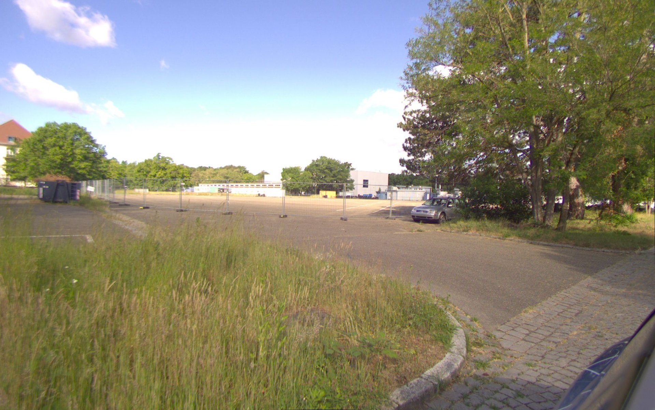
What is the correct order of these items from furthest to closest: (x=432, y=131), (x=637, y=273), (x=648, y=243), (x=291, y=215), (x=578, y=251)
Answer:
(x=432, y=131) > (x=291, y=215) > (x=648, y=243) > (x=578, y=251) > (x=637, y=273)

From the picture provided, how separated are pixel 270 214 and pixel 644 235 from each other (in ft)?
57.2

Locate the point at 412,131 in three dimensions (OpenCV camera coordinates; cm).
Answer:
(602, -453, 2273)

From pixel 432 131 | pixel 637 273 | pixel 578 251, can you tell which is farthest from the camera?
pixel 432 131

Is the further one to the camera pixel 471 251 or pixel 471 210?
pixel 471 210

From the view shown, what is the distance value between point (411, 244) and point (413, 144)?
1728 cm

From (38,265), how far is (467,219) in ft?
53.1

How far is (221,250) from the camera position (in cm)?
488

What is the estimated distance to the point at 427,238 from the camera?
465 inches

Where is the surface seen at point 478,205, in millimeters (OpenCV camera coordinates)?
(7968, 223, 17416)

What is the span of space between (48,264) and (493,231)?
13.8m

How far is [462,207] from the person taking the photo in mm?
17077

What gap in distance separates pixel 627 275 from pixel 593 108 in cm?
448

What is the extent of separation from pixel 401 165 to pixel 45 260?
2130 cm

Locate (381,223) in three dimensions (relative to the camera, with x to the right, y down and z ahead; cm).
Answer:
(294, 108, 1704)

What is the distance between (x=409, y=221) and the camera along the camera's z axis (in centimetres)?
1854

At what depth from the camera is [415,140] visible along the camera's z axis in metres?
22.6

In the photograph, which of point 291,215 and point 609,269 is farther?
point 291,215

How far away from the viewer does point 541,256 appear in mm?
8912

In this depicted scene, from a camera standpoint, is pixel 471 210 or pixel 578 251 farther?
pixel 471 210

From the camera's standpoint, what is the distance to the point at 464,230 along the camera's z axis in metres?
14.2

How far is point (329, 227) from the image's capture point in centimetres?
1430

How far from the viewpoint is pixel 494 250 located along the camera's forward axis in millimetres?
9501
